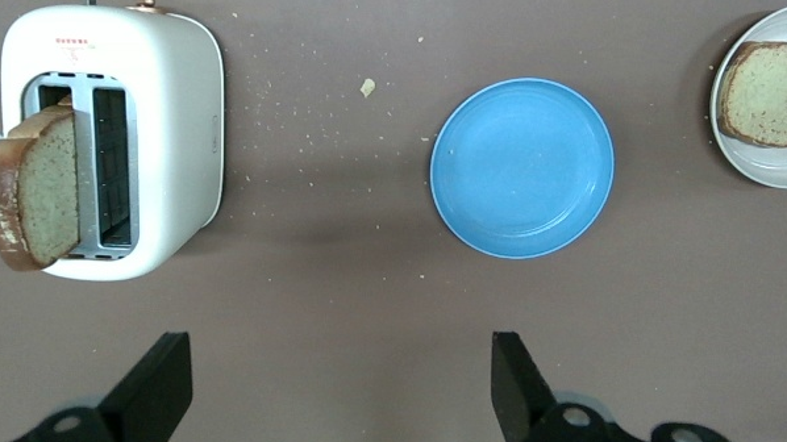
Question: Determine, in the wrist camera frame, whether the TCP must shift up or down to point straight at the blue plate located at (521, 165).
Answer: Up

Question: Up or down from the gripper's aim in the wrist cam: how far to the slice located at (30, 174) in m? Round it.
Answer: Up by 0.03 meters

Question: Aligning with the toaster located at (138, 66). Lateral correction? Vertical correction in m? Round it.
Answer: Left by 0.17 meters and up by 0.11 meters

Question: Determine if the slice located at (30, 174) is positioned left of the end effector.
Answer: Yes

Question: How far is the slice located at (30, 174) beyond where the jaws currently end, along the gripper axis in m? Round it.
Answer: 0.18 meters

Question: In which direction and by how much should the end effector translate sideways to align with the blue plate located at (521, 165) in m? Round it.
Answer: Right by 0.17 meters

